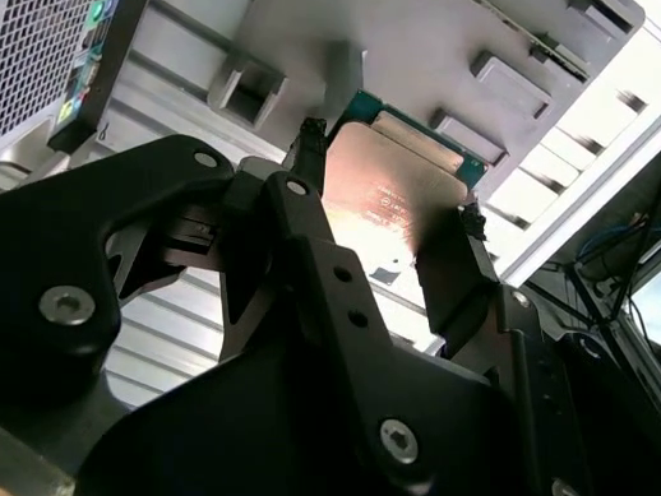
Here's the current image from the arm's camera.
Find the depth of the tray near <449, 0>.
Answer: About 30.7 cm.
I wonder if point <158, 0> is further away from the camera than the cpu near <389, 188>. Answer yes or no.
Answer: Yes.
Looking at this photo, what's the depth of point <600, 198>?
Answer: About 39.0 cm.
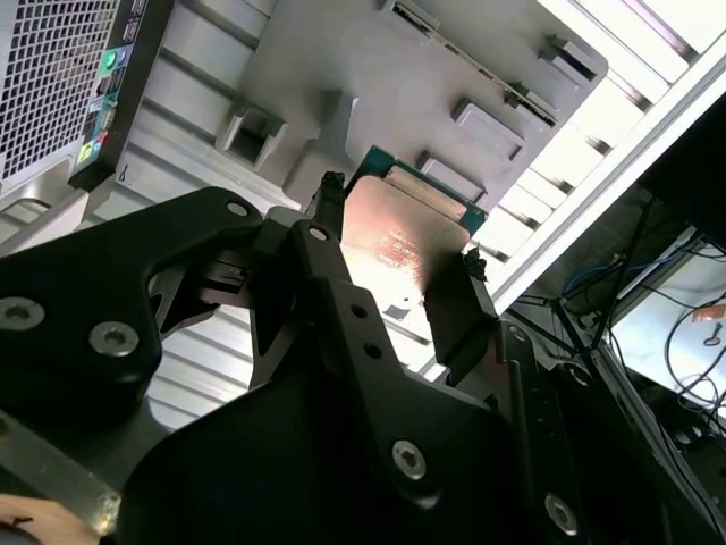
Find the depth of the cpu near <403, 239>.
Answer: About 14.6 cm.
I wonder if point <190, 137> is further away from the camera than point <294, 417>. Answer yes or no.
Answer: Yes.
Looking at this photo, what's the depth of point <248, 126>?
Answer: About 32.8 cm.
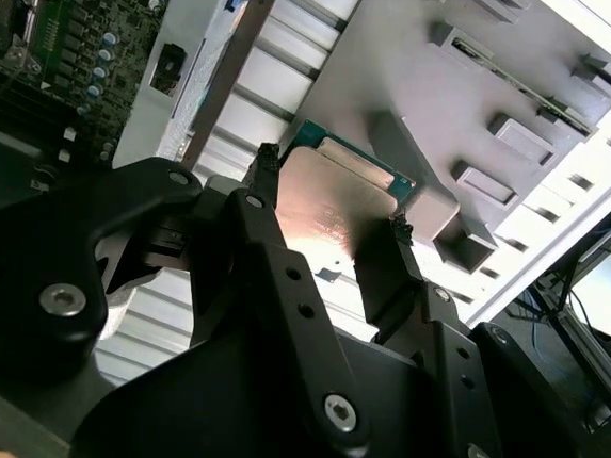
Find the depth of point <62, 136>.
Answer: About 32.8 cm.
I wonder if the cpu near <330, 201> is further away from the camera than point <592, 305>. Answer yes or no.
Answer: No.
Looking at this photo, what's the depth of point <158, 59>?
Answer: About 16.5 cm.
